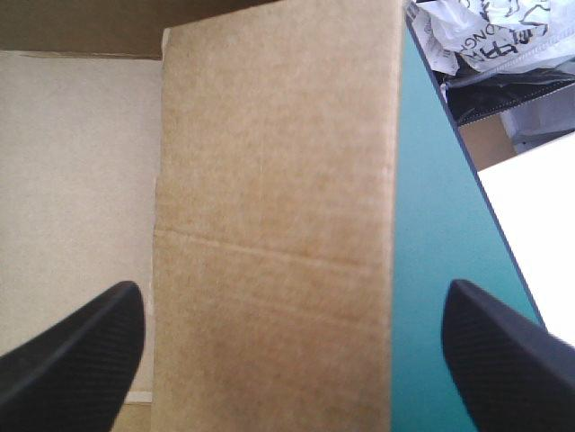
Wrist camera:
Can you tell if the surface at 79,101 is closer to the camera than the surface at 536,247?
yes
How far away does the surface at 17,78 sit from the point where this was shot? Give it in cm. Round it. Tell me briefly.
Around 23 cm.
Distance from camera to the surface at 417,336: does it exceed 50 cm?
no
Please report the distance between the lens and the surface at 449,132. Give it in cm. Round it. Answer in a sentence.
I'd estimate 23 cm.
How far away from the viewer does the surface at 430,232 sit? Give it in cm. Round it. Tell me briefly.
Maybe 23 cm.
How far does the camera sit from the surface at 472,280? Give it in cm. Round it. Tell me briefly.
Approximately 23 cm.
